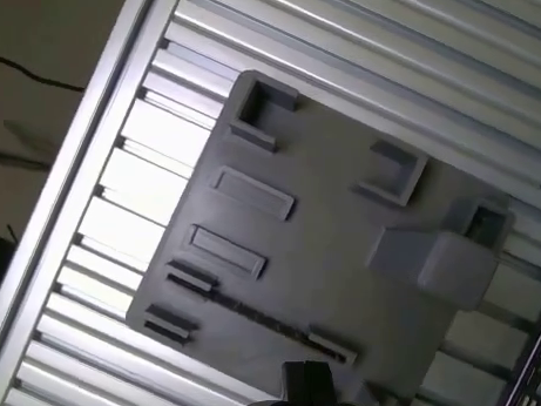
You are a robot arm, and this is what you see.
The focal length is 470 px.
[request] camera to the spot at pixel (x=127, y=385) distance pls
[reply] roughly 33.6 cm
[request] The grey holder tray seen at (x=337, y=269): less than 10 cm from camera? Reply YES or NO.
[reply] NO
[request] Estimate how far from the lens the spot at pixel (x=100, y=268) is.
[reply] roughly 34.0 cm
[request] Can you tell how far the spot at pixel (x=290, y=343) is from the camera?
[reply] roughly 32.9 cm
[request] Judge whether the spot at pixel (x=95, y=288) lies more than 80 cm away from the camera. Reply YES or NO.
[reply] NO
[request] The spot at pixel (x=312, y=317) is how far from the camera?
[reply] roughly 33.0 cm
